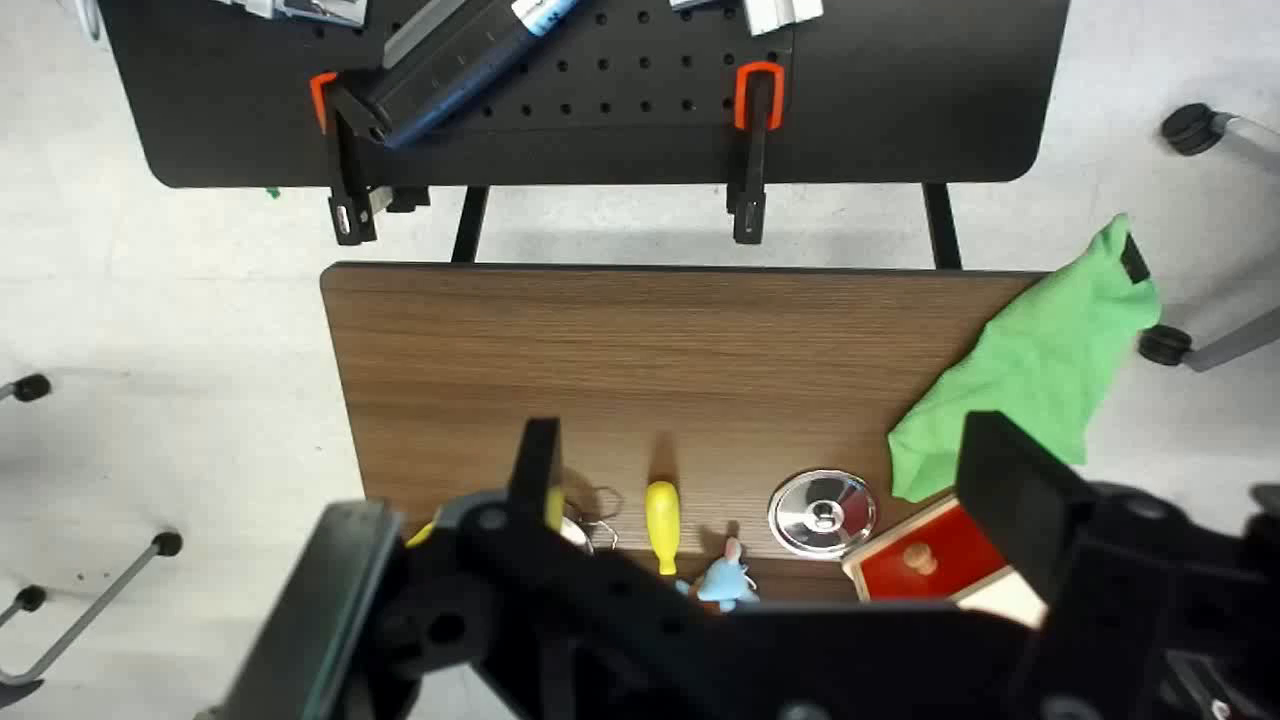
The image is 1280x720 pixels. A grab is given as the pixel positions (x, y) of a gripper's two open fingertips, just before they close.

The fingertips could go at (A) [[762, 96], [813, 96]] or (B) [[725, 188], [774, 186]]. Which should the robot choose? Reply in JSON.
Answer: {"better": "B", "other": "finger_hits_object"}

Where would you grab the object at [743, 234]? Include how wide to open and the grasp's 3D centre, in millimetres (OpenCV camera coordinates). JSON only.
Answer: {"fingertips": [[727, 150], [778, 150]], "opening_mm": 34, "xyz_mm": [76, -144, 499]}

